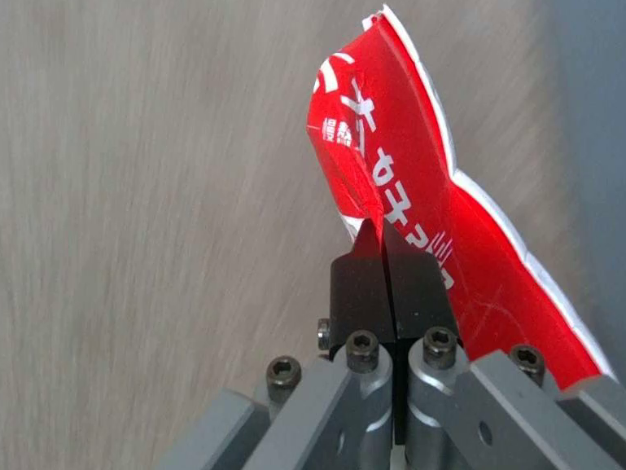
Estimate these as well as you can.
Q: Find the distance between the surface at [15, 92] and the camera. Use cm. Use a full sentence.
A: The surface at [15, 92] sits 22 centimeters from the camera.
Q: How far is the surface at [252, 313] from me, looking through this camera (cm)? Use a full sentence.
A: The distance from the camera to the surface at [252, 313] is 19 centimeters.
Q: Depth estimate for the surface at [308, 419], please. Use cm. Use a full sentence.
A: The distance between the lens and the surface at [308, 419] is 7 centimeters.
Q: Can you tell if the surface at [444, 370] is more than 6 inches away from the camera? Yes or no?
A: no
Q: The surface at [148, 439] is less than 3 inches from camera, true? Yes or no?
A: no
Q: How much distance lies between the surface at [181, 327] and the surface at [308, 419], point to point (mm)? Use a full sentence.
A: The estimated distance from the surface at [308, 419] to the surface at [181, 327] is 130 millimeters.
